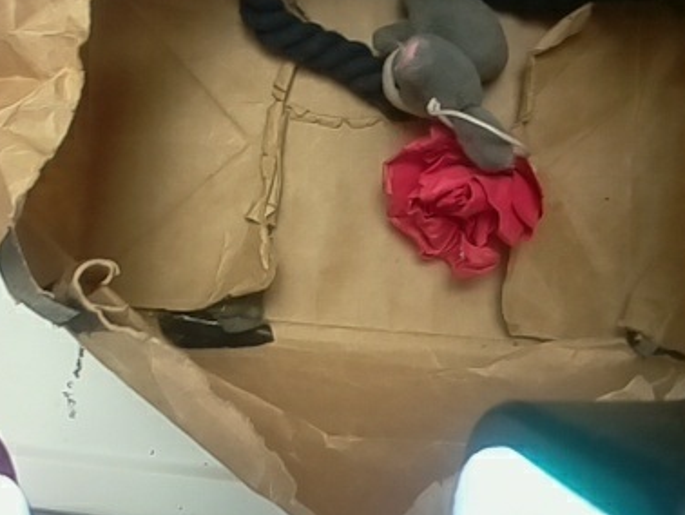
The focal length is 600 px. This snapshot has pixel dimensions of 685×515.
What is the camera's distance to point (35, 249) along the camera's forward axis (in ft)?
0.43

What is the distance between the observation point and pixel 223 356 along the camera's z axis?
0.25m

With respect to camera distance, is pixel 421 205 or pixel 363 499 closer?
pixel 363 499

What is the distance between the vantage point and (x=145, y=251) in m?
0.26

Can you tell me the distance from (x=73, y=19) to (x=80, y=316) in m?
0.09

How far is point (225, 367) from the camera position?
23.4cm

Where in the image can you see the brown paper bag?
(176, 350)

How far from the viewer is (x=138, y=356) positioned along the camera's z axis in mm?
137

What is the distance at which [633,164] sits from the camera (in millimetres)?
277

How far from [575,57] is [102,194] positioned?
0.21 m

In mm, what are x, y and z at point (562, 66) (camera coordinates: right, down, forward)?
(94, -81, 269)

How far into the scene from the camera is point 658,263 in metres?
0.27

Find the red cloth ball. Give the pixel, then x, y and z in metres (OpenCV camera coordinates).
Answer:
(459,207), at (0.043, -0.018, 0.232)

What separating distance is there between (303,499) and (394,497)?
2.6 cm

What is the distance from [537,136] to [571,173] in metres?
0.02

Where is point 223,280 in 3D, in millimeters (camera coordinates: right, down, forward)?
(-50, 10, 254)

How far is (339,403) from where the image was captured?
0.673 ft

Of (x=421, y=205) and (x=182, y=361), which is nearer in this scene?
(x=182, y=361)

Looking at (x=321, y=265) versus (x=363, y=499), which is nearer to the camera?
(x=363, y=499)

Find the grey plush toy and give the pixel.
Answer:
[444, 38]
